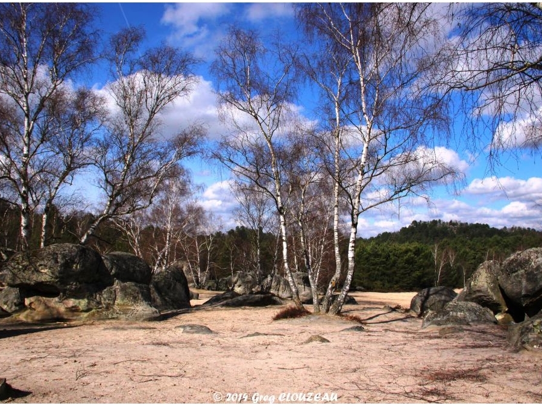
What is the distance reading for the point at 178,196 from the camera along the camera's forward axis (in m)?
30.2

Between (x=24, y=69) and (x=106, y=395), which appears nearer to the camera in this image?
(x=106, y=395)

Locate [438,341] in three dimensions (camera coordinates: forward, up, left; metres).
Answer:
(7.90, -2.63, -3.16)

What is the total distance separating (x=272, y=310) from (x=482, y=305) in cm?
723

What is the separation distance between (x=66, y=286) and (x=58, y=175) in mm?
3974

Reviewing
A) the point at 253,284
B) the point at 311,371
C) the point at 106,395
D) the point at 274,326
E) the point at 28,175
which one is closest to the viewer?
the point at 106,395

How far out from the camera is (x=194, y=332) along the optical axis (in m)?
9.26

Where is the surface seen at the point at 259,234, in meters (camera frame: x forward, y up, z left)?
(29.49, -2.23, 0.80)

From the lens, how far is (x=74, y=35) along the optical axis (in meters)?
12.7

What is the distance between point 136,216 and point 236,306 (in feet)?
44.8

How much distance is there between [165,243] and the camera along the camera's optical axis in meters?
32.0

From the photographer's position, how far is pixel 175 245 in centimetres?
3387

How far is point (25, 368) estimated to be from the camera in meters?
5.41

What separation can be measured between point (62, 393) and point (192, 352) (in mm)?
2620

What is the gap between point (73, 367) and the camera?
5494 millimetres

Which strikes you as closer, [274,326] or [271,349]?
[271,349]

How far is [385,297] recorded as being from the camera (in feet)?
112

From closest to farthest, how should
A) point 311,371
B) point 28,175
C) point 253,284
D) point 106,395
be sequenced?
1. point 106,395
2. point 311,371
3. point 28,175
4. point 253,284

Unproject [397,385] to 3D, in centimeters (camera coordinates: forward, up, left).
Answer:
(487, -214, -147)

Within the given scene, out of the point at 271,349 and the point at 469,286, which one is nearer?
the point at 271,349

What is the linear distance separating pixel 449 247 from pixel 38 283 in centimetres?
5431

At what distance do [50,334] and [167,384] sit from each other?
17.7 ft

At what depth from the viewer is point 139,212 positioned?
2811 cm
